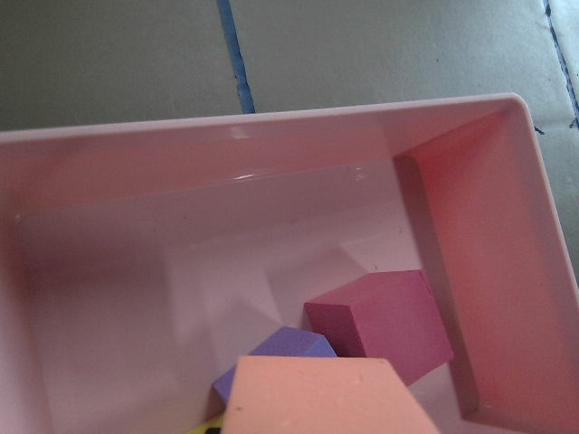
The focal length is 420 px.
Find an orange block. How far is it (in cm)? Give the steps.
Location: (282, 395)
Edges: (232, 395), (410, 395)
Span in pixels = 410 - 232 = 178 px
Physical span ≈ 5.0 cm
Depth = focal length · physical span / span in pixels = 420 · 5.0 / 178 = 11.8 cm
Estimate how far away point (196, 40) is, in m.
0.30
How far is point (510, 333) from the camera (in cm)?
31.7
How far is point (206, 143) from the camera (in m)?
0.21
